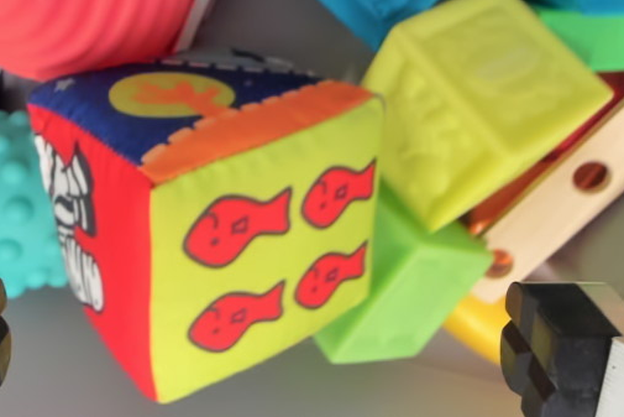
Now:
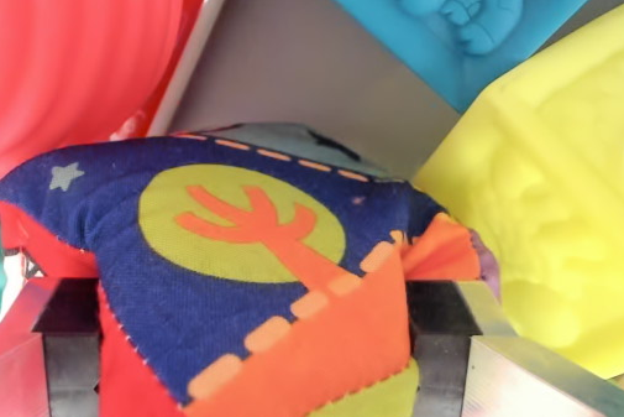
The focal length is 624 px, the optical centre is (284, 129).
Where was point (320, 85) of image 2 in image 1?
[298, 44]
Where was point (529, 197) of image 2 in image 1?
[417, 99]
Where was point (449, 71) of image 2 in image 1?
[372, 26]
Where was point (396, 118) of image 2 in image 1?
[349, 66]
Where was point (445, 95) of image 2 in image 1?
[370, 41]
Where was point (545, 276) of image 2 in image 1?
[428, 148]
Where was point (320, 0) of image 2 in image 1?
out of view
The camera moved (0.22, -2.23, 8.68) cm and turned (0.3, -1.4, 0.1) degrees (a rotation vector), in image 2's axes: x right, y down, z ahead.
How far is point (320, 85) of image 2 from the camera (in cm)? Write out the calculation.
In image 1: (298, 44)
Lens distortion: small
With the camera's turn undone = (298, 44) rotated by (-0.3, 1.4, -0.1) degrees = (313, 47)
Shift in y = 47 − 85 = -38 px
Pixels from centre = 47 − 129 = -82 px
Depth = (focal length × move down − pixels from centre × move ahead) ÷ shift = (624 × (-2.23) − (-82) × 8.68) ÷ (-38) = (-1391.52 − (-711.76)) ÷ (-38) = -679.76 ÷ (-38) = 17.9 cm
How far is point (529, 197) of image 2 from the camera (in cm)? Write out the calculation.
In image 1: (417, 99)
Lens distortion: small
With the camera's turn undone = (417, 99) rotated by (-0.3, 1.4, -0.1) degrees = (433, 102)
Shift in x = 433 − 529 = -96 px
Pixels from centre = 433 − 284 = 149 px
Depth = (focal length × move right − pixels from centre × move ahead) ÷ shift = (624 × 0.22 − 149 × 8.68) ÷ (-96) = (137.28 − 1293.32) ÷ (-96) = -1156.04 ÷ (-96) = 12.0 cm
